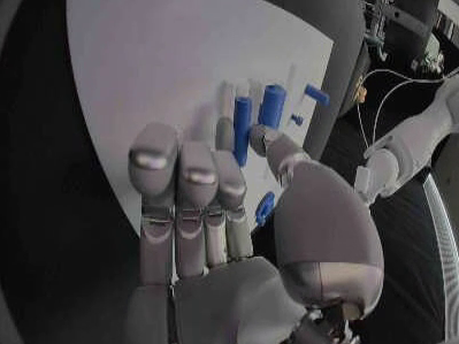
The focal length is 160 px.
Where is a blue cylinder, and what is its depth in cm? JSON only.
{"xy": [270, 112], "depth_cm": 15.4}
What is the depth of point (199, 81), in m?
0.109
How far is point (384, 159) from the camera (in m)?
0.269
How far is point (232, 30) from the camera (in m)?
0.107
